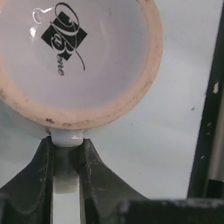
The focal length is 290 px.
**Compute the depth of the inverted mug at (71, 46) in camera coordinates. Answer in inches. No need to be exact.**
That's 4 inches.

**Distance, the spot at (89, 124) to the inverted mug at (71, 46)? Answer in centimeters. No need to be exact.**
Around 3 centimeters.

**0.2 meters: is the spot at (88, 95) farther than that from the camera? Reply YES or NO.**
NO

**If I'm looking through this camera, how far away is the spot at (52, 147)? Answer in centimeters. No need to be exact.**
It's about 13 centimeters away.

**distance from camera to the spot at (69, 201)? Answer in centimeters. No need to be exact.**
Looks like 22 centimeters.

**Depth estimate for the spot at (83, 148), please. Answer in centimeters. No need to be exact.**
Close to 13 centimeters.

